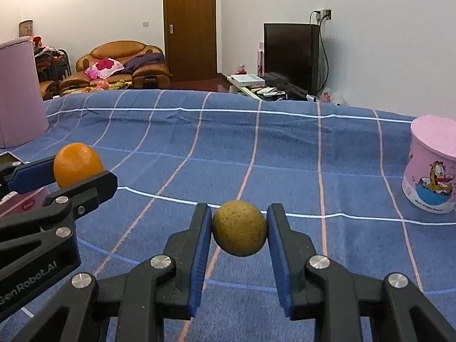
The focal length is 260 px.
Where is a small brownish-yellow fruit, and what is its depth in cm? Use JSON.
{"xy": [239, 226], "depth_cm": 11.0}
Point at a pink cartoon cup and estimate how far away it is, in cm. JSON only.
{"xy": [447, 152], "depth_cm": 20.0}
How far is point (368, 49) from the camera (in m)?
1.182
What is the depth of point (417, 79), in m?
0.907
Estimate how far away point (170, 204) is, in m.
0.267
